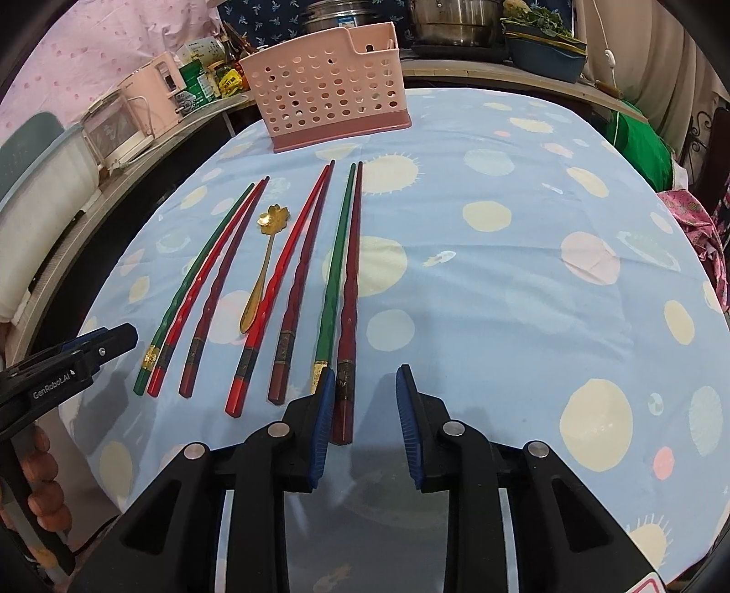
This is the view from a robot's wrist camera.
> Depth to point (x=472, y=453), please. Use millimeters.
66 millimeters.
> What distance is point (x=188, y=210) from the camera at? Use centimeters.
I'd say 29.1 centimeters.
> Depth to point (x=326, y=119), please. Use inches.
The camera is 11.4 inches from point (x=326, y=119).
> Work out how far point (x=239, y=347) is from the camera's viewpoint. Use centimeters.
Roughly 15.8 centimeters from the viewpoint.
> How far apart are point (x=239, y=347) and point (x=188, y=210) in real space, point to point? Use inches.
My estimate is 9.8 inches.
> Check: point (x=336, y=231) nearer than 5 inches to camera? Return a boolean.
False
